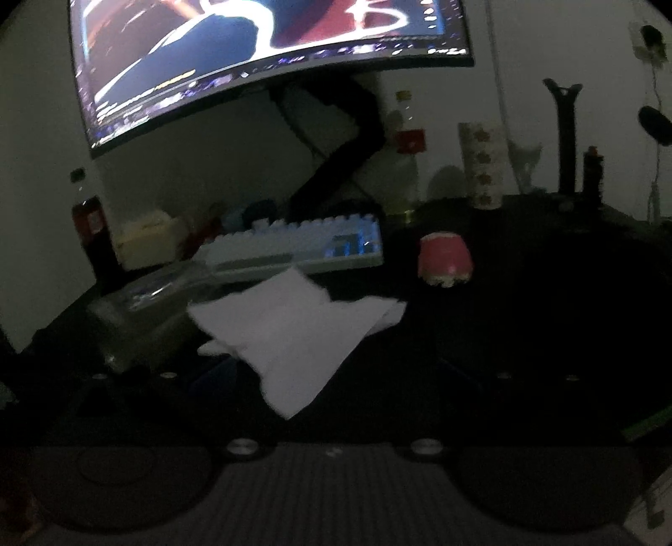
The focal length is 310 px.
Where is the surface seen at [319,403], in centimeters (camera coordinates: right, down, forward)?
(-0.9, 9.0, 21.8)

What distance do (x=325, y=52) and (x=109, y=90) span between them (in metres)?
0.337

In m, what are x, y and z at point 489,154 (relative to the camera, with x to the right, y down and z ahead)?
(0.260, -0.208, 0.450)

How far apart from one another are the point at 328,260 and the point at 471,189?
0.299 metres

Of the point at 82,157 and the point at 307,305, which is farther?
the point at 82,157

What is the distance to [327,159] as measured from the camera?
60.9cm

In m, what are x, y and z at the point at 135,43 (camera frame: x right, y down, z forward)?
(-0.292, -0.348, 0.296)

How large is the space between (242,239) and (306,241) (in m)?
0.118

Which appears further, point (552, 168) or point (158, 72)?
point (552, 168)

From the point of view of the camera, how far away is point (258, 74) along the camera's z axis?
13.27 inches

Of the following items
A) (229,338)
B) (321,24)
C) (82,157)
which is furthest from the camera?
(82,157)

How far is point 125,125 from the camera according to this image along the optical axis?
1.194ft

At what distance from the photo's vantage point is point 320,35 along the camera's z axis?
308 millimetres

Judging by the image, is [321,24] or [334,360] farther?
[321,24]

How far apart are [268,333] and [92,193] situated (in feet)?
1.400

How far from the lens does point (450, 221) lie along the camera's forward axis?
510mm

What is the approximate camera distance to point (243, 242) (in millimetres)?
490

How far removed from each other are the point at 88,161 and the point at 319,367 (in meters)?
0.872

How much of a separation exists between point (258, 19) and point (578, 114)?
70.8 centimetres

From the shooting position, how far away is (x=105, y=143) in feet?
1.233

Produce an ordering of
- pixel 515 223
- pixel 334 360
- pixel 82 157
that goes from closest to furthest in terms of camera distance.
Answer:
pixel 334 360 < pixel 515 223 < pixel 82 157

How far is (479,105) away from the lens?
541mm

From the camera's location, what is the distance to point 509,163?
59.0cm
